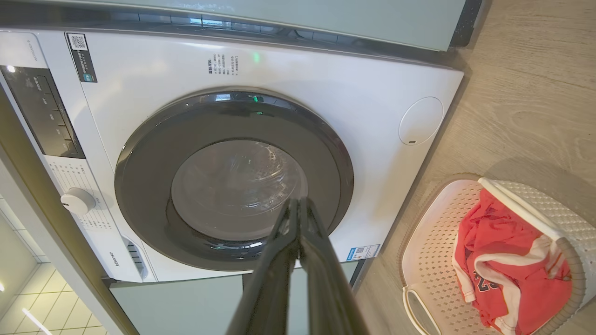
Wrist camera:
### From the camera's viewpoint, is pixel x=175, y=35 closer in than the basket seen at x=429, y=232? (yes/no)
Yes.

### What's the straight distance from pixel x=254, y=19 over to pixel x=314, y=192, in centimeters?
35.6 cm.

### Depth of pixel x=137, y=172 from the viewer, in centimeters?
41.8 cm.

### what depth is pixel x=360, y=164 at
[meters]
0.536 m.

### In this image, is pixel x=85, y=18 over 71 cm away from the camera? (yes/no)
No.

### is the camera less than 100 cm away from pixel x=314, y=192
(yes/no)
Yes.

